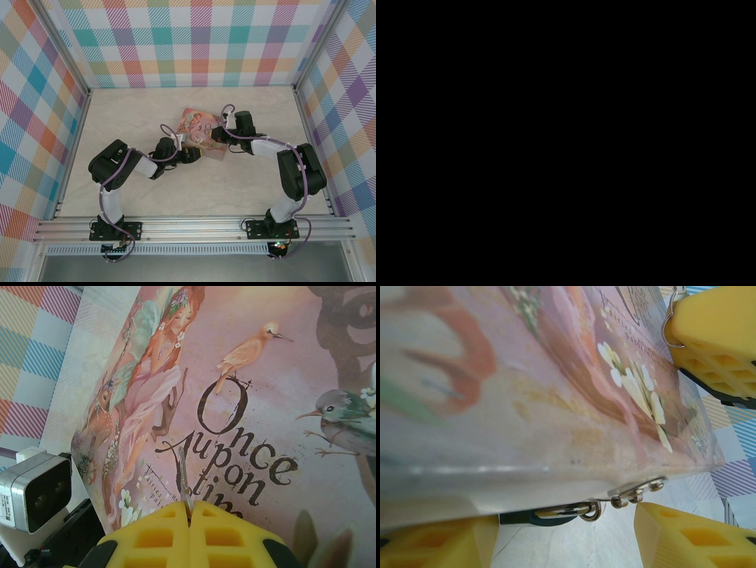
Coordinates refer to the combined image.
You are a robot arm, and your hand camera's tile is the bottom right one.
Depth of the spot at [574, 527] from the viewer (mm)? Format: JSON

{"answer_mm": 148}

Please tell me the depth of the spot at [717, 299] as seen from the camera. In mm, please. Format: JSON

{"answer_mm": 92}

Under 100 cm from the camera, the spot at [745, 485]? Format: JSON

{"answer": true}

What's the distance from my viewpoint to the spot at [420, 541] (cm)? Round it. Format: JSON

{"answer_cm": 7}

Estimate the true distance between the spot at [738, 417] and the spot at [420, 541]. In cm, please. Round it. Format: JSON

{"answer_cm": 66}

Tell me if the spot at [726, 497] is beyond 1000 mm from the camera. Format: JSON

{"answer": false}

